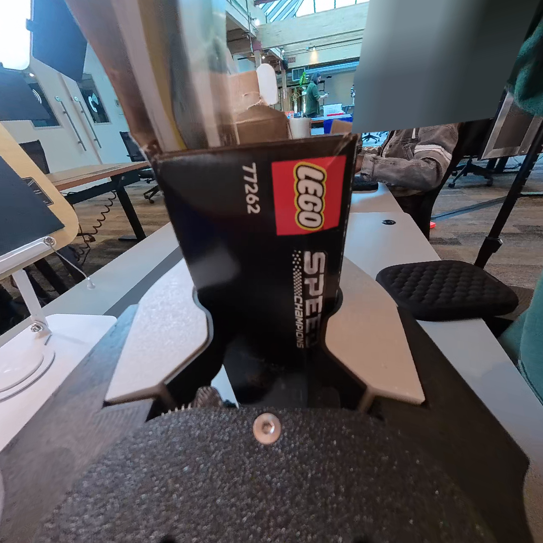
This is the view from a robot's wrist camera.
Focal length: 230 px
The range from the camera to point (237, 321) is 8.9 cm.
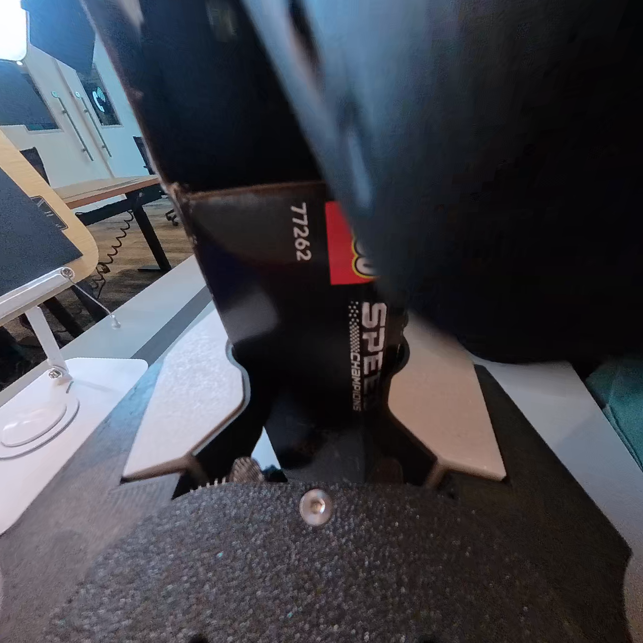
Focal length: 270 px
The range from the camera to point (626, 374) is 26.2 cm.
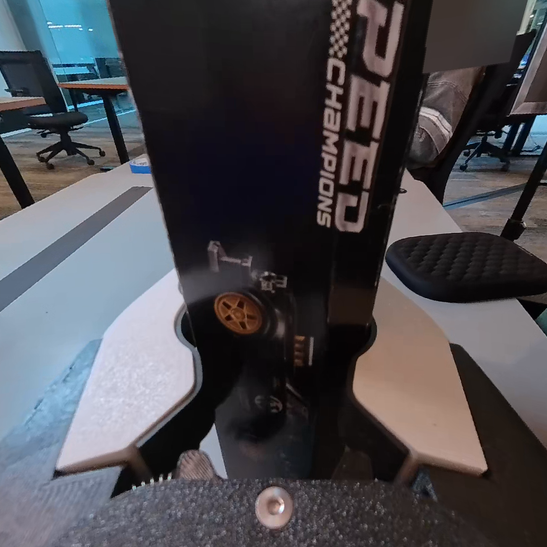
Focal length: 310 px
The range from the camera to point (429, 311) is 32.0 cm.
